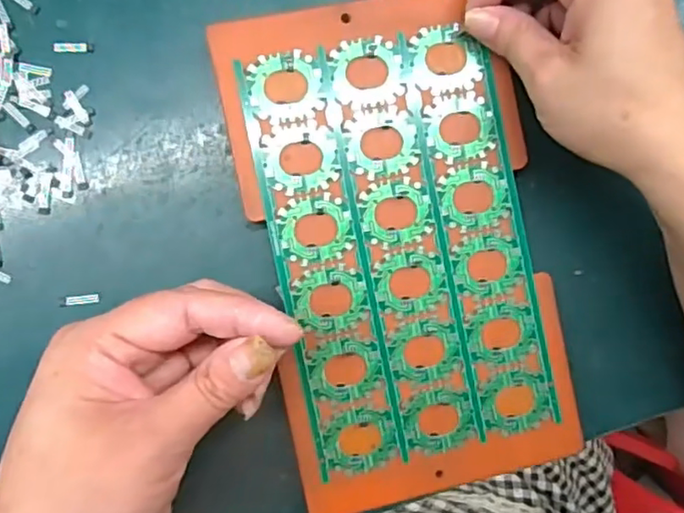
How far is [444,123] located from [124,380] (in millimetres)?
180

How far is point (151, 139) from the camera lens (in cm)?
29.3

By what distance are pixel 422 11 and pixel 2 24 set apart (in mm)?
196

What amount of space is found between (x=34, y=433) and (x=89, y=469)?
23 mm

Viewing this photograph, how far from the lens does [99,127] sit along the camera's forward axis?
11.53 inches

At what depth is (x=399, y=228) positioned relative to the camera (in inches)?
11.25

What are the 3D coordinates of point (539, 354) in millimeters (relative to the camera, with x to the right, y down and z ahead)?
(98, 48, 291)

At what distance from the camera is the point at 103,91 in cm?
29.2

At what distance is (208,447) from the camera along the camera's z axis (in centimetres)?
29.2

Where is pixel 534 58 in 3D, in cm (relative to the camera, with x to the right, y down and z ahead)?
(8.1, -8.3, 24.8)

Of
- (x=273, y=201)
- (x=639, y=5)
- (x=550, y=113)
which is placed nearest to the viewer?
(x=639, y=5)

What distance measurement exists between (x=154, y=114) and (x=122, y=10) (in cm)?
5.1

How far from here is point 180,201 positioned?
295 millimetres

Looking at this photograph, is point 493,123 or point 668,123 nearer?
point 668,123

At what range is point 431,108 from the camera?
284 millimetres

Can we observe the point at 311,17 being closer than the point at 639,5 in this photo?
No

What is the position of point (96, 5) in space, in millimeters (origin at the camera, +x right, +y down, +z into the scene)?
(-116, -118, 289)

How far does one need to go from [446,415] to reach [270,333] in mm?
117

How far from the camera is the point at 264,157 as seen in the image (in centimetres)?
28.0

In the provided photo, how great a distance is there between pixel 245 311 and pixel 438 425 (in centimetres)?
12.5

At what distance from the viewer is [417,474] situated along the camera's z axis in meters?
0.290

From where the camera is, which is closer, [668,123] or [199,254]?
[668,123]

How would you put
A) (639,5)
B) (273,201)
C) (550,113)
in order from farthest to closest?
(273,201) > (550,113) > (639,5)
